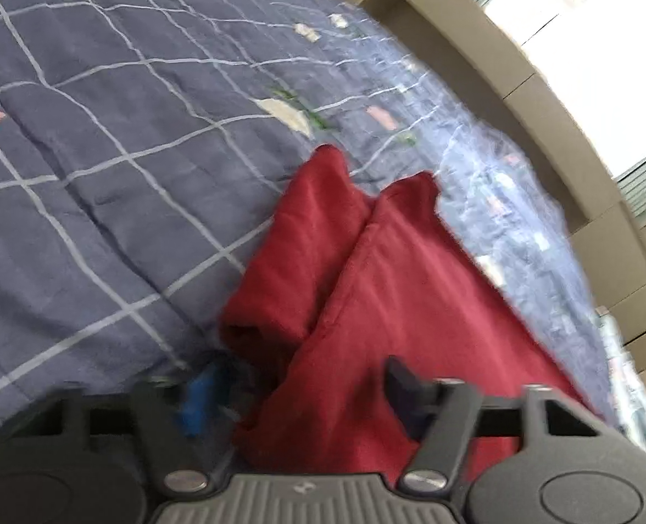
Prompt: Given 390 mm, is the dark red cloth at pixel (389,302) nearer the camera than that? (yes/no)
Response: Yes

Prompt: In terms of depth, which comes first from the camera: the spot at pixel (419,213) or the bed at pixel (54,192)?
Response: bed at pixel (54,192)

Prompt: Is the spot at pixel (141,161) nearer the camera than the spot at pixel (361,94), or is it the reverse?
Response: spot at pixel (141,161)

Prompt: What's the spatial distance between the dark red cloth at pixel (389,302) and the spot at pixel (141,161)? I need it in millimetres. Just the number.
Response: 141

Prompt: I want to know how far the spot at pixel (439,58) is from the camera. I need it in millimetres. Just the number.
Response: 1628

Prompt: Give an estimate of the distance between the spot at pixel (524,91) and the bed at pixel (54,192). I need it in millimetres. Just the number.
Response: 1727

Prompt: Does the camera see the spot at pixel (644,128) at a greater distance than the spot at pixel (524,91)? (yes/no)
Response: Yes

